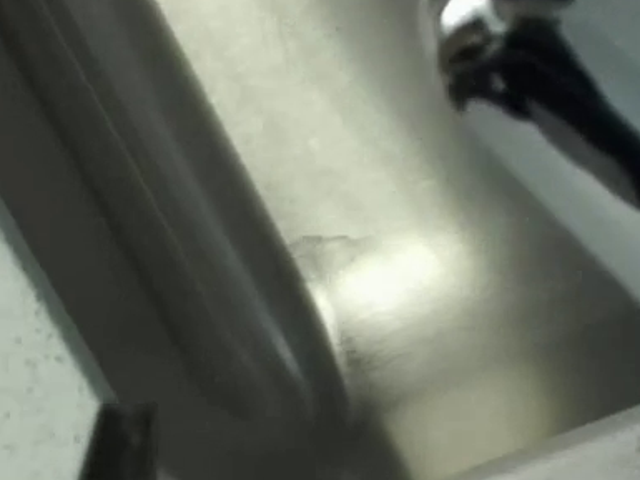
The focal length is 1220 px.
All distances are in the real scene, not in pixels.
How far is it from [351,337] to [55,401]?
15.7cm

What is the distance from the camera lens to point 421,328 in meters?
0.450

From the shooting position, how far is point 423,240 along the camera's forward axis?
1.475 ft

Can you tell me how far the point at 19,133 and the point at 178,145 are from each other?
0.077 meters

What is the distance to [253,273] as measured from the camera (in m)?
0.436

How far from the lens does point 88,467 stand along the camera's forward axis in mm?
135

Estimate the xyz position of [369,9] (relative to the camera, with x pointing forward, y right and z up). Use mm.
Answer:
(431, 17, 81)

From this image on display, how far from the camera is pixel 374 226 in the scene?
449 mm

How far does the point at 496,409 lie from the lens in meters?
0.422

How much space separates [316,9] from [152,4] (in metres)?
0.058

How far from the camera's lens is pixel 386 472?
41.1 cm

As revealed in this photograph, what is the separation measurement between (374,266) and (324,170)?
40 mm

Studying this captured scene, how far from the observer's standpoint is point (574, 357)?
0.427 m

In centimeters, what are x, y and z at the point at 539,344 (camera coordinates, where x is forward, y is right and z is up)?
(43.8, 7.7, -3.7)

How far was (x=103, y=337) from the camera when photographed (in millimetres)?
336

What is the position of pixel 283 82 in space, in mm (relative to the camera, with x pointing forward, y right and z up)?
(438, -14, 56)
